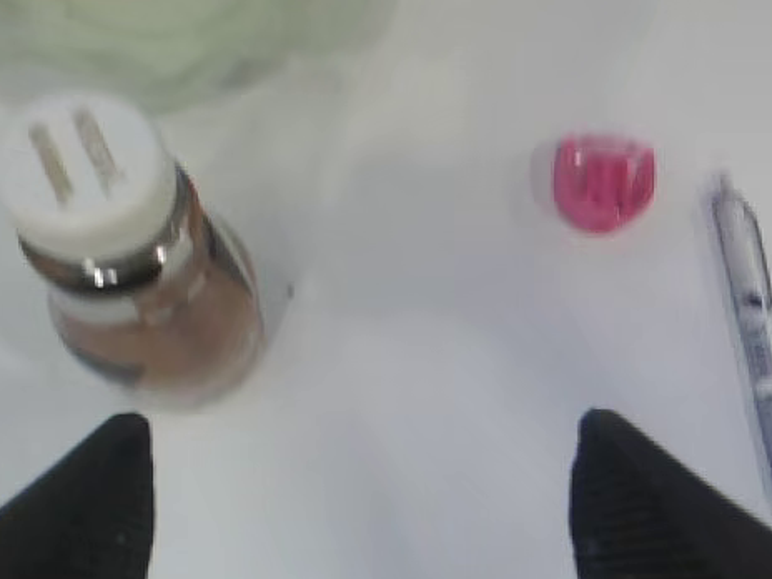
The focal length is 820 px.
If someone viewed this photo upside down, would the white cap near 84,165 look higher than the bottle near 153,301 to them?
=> no
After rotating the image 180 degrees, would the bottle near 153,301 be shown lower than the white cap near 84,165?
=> no
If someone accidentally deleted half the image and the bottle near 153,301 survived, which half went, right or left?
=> right
